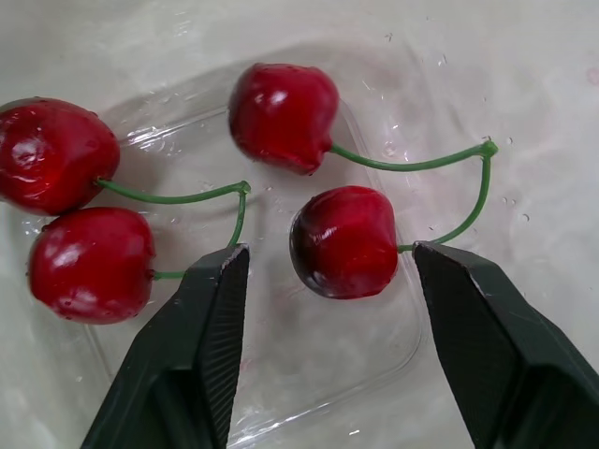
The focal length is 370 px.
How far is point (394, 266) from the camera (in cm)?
10.5
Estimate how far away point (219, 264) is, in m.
0.09
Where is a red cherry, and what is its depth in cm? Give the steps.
Pixel: (90, 257)
Edge pixels: (91, 209), (91, 323)
Size in pixels = 323 - 209 = 114 px
Actual size ≈ 3.1 cm
Depth = focal length · actual size / size in pixels = 370 · 3.1 / 114 = 10.1 cm
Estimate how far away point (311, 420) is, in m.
0.12
